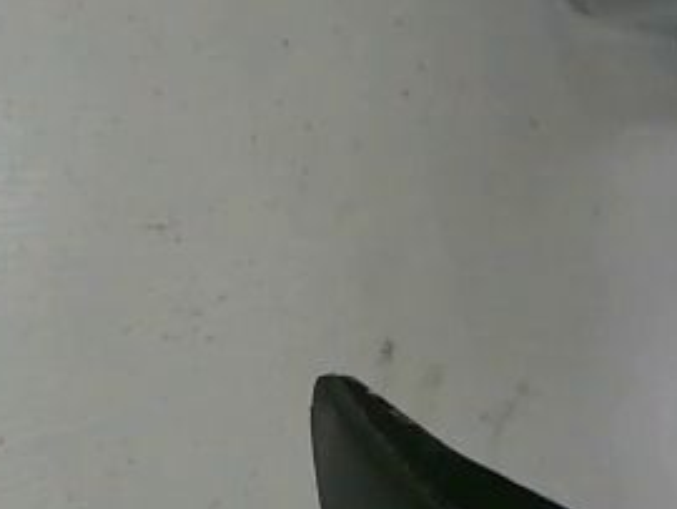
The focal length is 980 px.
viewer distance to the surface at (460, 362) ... 0.42 meters
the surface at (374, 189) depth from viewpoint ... 0.39 meters
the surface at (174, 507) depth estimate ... 0.28 meters
